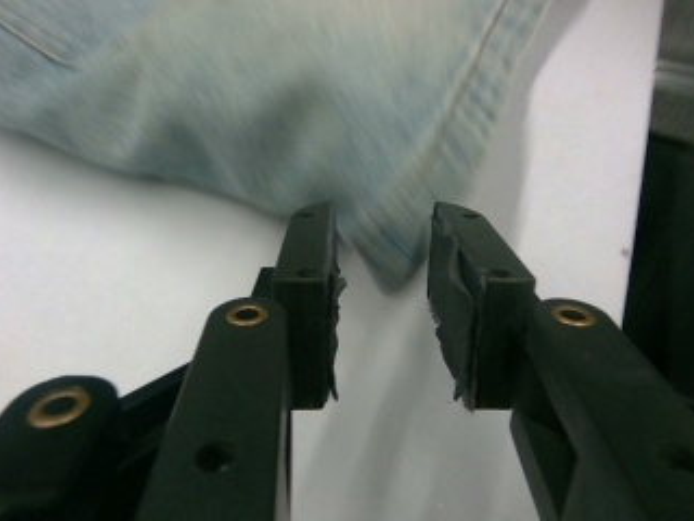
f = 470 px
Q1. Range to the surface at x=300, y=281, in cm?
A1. 8.1 cm

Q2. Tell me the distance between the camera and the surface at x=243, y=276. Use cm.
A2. 15.5 cm

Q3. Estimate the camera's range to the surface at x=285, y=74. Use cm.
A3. 14.5 cm

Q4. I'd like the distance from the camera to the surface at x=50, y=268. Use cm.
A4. 16.3 cm

